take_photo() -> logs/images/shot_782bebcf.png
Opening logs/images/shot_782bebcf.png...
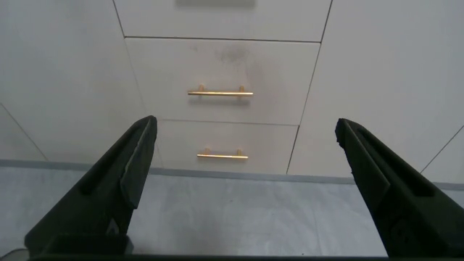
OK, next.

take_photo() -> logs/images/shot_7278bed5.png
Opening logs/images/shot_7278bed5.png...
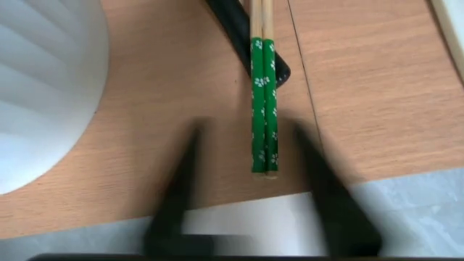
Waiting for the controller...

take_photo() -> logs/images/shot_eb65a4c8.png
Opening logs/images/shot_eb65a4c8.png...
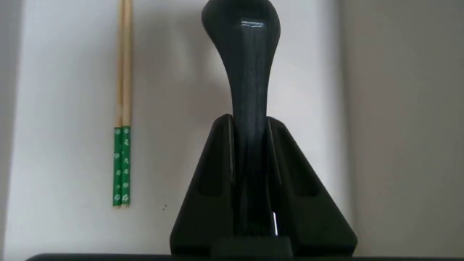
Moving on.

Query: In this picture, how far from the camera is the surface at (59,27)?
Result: ~22.4 centimetres
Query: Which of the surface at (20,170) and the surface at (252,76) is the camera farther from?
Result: the surface at (20,170)
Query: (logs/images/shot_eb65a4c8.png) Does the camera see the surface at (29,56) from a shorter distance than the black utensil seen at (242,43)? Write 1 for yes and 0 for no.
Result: 0
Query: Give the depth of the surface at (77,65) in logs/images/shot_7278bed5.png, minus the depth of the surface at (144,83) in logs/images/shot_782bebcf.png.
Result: -44.6 centimetres
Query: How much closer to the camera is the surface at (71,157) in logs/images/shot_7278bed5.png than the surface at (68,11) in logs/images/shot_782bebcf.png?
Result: 31.5 centimetres
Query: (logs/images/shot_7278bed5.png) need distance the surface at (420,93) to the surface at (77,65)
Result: ~19.8 centimetres
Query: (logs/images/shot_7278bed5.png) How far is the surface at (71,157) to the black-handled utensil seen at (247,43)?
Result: ~12.9 centimetres
